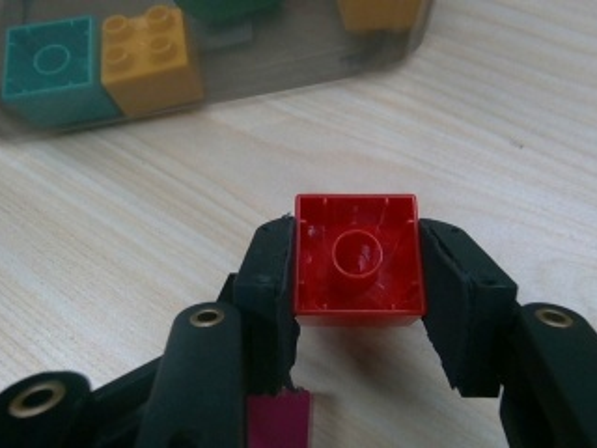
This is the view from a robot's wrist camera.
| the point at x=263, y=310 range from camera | 72 millimeters |
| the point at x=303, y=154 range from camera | 154 millimeters |
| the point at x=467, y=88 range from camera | 158 millimeters |
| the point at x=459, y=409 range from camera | 111 millimeters |
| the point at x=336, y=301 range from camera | 95 millimeters |
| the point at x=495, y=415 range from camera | 109 millimeters |
